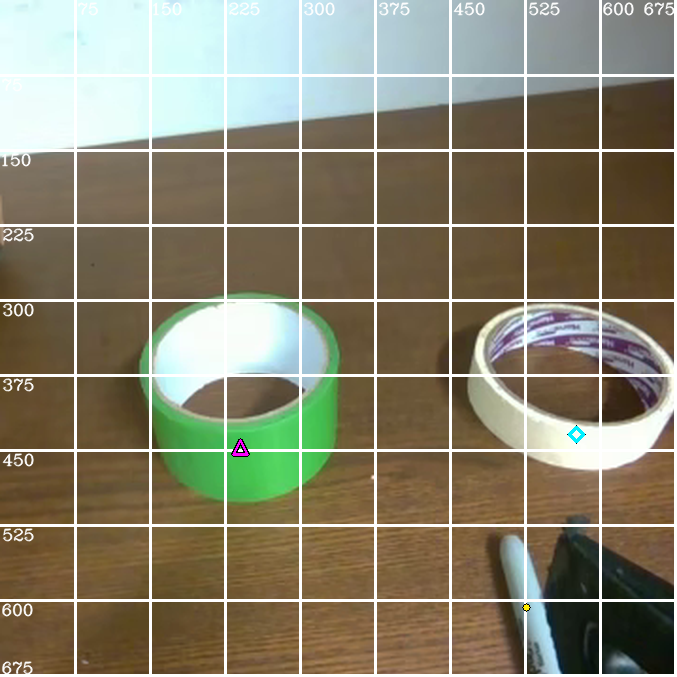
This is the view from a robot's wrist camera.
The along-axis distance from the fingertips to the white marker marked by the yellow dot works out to 9 centimeters.
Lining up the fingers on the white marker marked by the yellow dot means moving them 10 centimeters to the right and 12 centimeters down.
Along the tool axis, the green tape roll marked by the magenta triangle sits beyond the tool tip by 14 centimeters.
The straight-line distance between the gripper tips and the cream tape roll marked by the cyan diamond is 22 centimeters.
